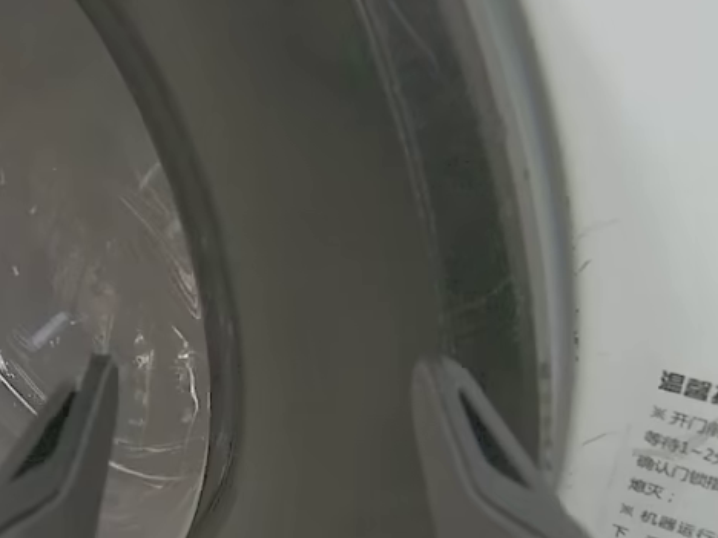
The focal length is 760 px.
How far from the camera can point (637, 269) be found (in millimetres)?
170

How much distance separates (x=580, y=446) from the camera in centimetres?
18.8

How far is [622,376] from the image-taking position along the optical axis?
0.179m

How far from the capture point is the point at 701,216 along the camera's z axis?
16.1 centimetres

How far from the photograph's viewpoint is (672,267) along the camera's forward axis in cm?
16.7

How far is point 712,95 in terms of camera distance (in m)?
0.153

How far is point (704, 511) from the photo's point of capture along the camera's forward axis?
0.597 feet

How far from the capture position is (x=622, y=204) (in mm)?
166
